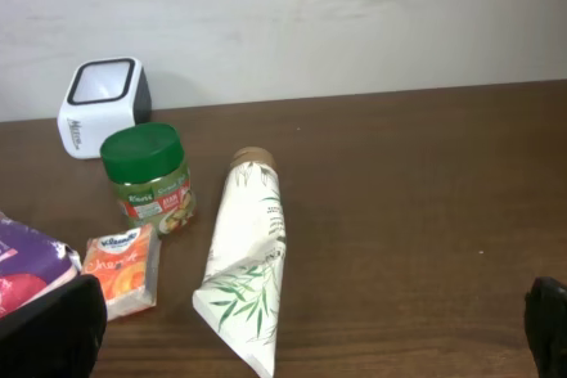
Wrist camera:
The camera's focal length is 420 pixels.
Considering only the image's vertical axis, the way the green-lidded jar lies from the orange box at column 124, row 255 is up.
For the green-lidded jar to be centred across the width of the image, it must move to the right.
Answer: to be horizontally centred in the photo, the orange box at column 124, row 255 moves right.
